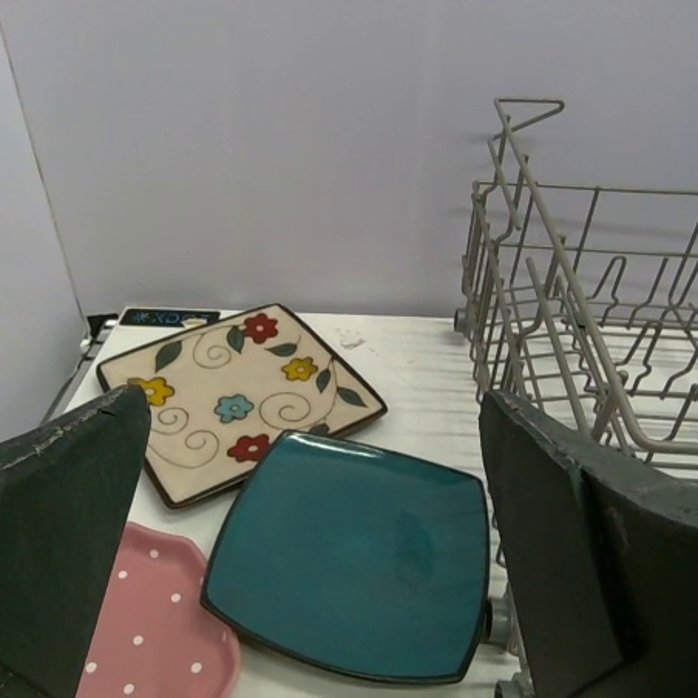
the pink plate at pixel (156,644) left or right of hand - left
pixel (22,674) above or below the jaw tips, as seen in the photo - below
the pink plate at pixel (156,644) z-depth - 15.0 inches
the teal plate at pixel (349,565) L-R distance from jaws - right by 0.6 inches
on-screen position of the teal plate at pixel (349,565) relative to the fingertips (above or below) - below
